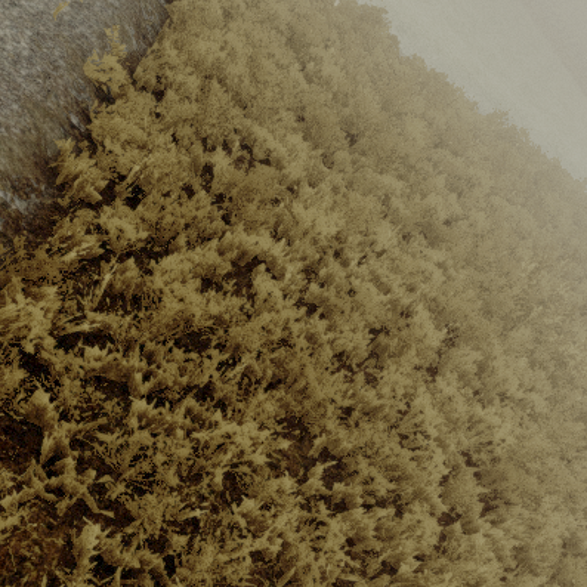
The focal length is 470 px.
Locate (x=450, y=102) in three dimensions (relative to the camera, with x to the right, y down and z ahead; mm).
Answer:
(4172, -4908, 12829)

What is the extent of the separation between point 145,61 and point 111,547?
5.94 m

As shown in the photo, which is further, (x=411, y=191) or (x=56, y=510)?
(x=411, y=191)

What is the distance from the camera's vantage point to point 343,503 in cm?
439

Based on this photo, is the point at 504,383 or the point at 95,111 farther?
the point at 504,383

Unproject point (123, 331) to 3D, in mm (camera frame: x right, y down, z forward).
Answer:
(-1407, 350, 4101)

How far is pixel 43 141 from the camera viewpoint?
4.81 meters

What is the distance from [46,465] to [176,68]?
539 centimetres

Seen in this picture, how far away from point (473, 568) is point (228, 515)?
245cm

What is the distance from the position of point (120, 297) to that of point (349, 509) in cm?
297

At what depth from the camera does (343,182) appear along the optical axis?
7621mm

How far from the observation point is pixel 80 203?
492cm

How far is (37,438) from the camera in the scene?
3.49 metres

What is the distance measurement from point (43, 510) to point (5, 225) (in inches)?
91.1

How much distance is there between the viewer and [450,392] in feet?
17.9

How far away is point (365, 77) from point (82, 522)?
9893mm

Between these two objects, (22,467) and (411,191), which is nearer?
(22,467)

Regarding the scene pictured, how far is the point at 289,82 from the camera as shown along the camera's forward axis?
8087mm

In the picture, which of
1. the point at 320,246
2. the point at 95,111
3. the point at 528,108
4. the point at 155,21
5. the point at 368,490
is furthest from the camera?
the point at 528,108

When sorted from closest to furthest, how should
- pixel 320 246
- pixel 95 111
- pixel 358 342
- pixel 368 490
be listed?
pixel 368 490 → pixel 358 342 → pixel 95 111 → pixel 320 246

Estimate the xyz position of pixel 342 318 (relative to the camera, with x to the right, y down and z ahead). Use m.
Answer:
(0.60, 0.32, 5.56)

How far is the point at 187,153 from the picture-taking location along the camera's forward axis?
6074mm

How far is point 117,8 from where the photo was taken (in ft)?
21.7
